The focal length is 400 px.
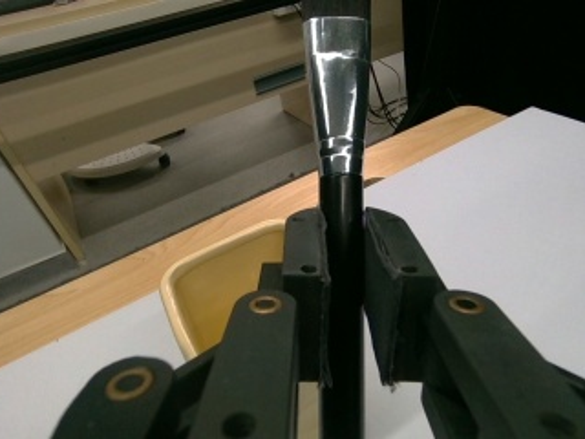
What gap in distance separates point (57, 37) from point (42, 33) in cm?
3.2

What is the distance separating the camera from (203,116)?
1.434 metres

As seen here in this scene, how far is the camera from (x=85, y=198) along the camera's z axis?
1.790 m

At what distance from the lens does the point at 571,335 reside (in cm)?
25.9

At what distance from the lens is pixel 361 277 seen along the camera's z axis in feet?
0.299

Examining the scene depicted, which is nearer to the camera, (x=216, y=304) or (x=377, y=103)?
(x=216, y=304)

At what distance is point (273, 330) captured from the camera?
0.062 metres

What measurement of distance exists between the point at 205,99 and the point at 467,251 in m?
1.244

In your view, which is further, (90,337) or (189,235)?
(189,235)

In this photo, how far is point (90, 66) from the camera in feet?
3.863

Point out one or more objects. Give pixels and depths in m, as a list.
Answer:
- brush handle (344, 209): 0.090 m

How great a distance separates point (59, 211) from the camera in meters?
1.428

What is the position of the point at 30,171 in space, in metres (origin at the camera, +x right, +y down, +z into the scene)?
(-0.811, -0.150, 1.240)

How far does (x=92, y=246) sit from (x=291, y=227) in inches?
62.70

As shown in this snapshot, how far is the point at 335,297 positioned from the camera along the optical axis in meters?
0.090

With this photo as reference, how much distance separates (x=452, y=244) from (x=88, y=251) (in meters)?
1.446

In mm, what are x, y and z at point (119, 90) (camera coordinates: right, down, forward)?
(-540, -404, 1250)

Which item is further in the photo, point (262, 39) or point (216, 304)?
point (262, 39)
